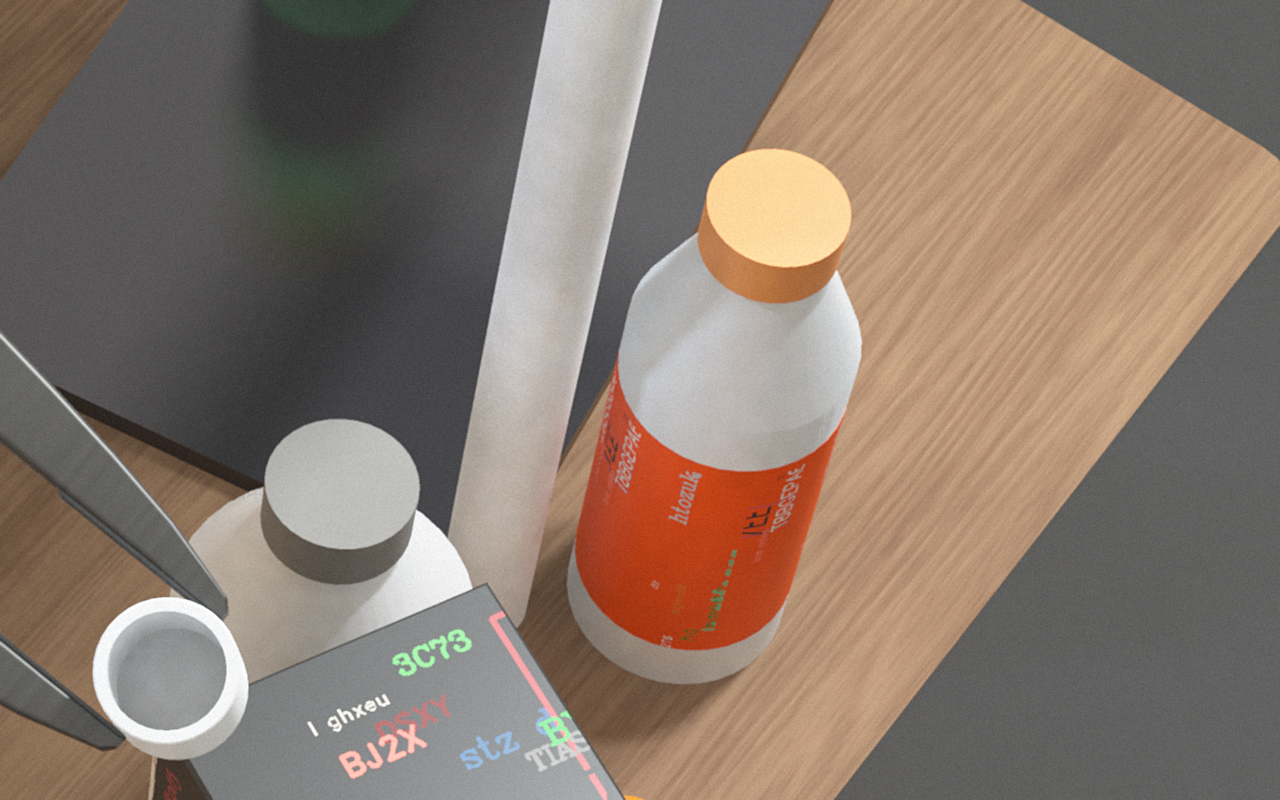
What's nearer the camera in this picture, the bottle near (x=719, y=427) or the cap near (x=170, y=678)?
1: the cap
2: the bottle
1
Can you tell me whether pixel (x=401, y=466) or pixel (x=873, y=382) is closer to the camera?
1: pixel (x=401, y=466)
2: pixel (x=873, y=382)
1
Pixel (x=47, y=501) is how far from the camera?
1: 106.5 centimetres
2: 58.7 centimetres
1
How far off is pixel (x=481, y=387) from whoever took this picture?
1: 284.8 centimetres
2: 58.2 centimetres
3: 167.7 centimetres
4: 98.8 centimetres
4
